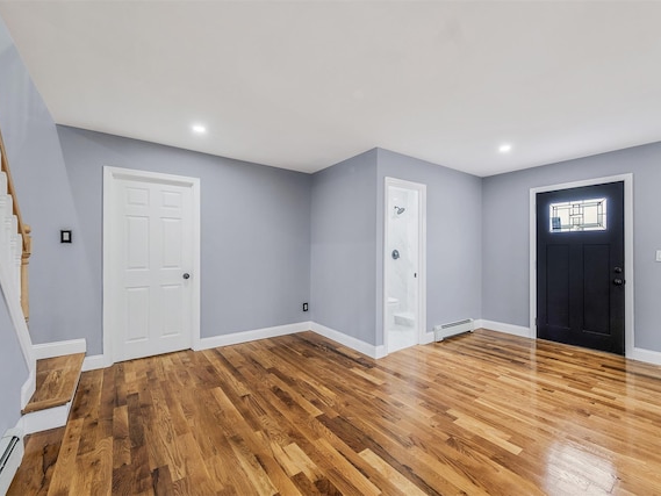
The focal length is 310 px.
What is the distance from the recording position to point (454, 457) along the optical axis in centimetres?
187

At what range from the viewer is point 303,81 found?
2.27 metres

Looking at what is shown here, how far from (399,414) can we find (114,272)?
323cm

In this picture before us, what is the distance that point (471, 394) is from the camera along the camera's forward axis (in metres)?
2.67

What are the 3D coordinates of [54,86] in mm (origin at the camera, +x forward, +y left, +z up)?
(2466, 2104, 1234)

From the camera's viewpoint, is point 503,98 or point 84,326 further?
point 84,326

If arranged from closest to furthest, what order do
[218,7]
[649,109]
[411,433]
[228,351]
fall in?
[218,7] < [411,433] < [649,109] < [228,351]

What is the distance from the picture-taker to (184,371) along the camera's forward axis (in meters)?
3.29

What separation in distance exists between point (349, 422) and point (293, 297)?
102 inches

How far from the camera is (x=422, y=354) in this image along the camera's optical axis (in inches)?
145

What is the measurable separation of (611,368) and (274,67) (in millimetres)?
4322

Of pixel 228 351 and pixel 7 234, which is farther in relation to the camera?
pixel 228 351

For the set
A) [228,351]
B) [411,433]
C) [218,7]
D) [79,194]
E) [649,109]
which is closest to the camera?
[218,7]

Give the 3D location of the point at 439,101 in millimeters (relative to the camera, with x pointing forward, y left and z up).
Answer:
(2509, -907, 1209)

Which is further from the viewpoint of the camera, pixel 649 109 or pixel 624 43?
pixel 649 109

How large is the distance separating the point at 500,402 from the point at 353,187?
279 cm

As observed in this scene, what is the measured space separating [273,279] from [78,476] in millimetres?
2918

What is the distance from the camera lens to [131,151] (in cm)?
354

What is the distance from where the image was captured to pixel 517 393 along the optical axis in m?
2.66

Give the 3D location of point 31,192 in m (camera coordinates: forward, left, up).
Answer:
(3.07, 2.82, 0.53)

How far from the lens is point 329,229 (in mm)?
4463

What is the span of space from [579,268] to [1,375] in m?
5.50

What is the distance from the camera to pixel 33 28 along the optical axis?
1.84 meters
